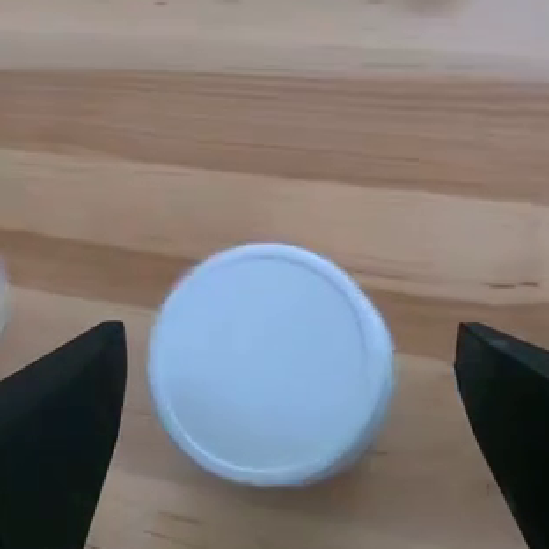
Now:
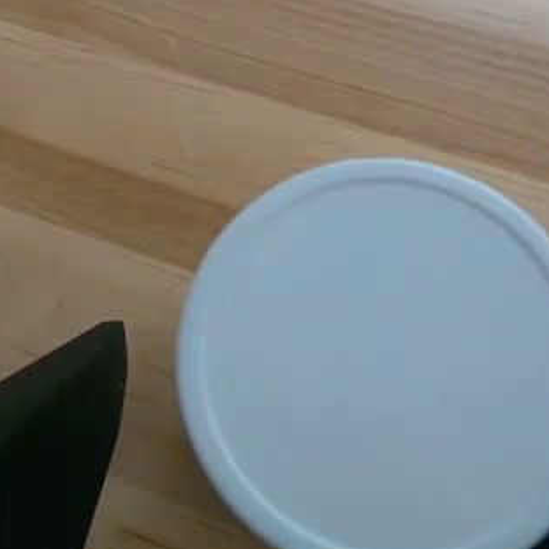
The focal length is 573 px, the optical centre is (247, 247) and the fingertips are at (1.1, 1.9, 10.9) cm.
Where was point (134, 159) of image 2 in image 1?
[132, 238]
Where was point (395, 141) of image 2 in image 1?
[321, 185]
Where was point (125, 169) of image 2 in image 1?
[127, 247]
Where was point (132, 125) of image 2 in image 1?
[126, 212]
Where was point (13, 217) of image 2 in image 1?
[53, 298]
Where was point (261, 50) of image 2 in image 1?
[211, 133]
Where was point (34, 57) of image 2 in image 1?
[45, 173]
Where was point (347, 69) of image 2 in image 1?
[278, 134]
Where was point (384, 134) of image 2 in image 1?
[313, 181]
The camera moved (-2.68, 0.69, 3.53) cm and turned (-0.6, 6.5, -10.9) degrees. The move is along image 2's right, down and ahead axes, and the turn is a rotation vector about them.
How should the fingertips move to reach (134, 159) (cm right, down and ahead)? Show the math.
Match in image 1: (132, 238)
Lens distortion: small
Corrected for the turn = (132, 238) rotated by (0.6, -6.5, 10.9) degrees = (67, 203)
Shift in x = 67 - 134 = -67 px
Pixels from centre = 67 - 247 = -180 px
Depth = (focal length * move right - pixels from centre * move ahead) / shift = (573 * (-2.68) - (-180) * 3.53) / (-67) = (-1535.64 - (-635.4)) / (-67) = -900.24 / (-67) = 13.4 cm
Right of the camera = (x - centre x) * depth / focal length = (134 - 247) * 13.4 / 573 = -2.6 cm
Down from the camera = (y - centre y) * depth / focal length = (159 - 247) * 13.4 / 573 = -2.1 cm
Offset = (right, down, depth) - fingertips = (-2.6, -2.1, 13.4) - (1.1, 1.9, 10.9) = (-3.7, -4.0, 2.5) cm
If I closed now, would that point be between the fingertips? no
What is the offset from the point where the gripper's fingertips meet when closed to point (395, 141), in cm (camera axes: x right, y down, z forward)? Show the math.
Match in image 1: (321, 185)
Lens distortion: small
Corrected for the turn = (321, 185) rotated by (0.6, -6.5, 10.9) degrees = (267, 188)
Shift in x = 267 - 395 = -128 px
Pixels from centre = 267 - 247 = 20 px
Depth = (focal length * move right - pixels from centre * move ahead) / shift = (573 * (-2.68) - 20 * 3.53) / (-128) = (-1535.64 - 70.6) / (-128) = -1606.24 / (-128) = 12.5 cm
Right of the camera = (x - centre x) * depth / focal length = (395 - 247) * 12.5 / 573 = 3.2 cm
Down from the camera = (y - centre y) * depth / focal length = (141 - 247) * 12.5 / 573 = -2.3 cm
Offset = (right, down, depth) - fingertips = (3.2, -2.3, 12.5) - (1.1, 1.9, 10.9) = (2.1, -4.2, 1.6) cm
If I closed now, would that point be between the fingertips? no
